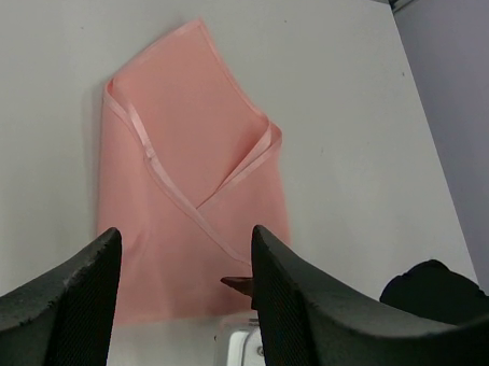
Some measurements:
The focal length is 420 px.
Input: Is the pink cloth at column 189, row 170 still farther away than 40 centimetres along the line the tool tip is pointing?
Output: no
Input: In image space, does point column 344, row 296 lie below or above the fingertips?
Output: below
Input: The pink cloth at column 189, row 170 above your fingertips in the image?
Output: yes
